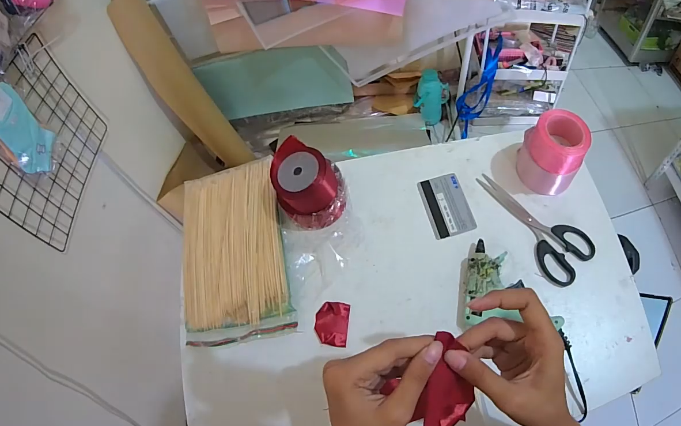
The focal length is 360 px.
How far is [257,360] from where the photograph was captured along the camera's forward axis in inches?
15.21

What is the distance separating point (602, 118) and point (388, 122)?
3.093 feet

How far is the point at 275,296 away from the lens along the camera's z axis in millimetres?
409

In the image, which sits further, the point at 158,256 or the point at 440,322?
the point at 158,256

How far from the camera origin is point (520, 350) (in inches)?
8.29

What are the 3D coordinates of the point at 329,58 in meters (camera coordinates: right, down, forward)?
(-0.045, -0.457, 0.991)

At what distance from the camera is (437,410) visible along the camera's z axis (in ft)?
0.673

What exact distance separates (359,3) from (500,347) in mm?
837

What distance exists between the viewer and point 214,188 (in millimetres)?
485

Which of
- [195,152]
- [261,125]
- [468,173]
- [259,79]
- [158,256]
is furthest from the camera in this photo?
[261,125]

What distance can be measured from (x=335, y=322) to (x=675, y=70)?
2100 mm

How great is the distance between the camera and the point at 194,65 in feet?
3.470

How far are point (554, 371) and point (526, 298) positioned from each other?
5.5 cm

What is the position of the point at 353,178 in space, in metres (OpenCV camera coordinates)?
(0.017, -0.046, 0.471)

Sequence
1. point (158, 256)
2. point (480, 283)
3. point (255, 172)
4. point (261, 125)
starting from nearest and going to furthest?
point (480, 283) < point (255, 172) < point (158, 256) < point (261, 125)

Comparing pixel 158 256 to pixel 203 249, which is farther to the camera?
pixel 158 256

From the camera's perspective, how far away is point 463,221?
418mm

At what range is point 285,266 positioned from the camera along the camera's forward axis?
1.393ft

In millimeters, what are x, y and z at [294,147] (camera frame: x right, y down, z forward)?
(-54, -75, 406)

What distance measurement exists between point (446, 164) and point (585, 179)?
0.203 m

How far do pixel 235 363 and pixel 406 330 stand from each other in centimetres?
20.9

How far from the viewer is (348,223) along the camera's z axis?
17.46 inches

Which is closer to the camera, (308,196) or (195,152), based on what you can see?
(308,196)
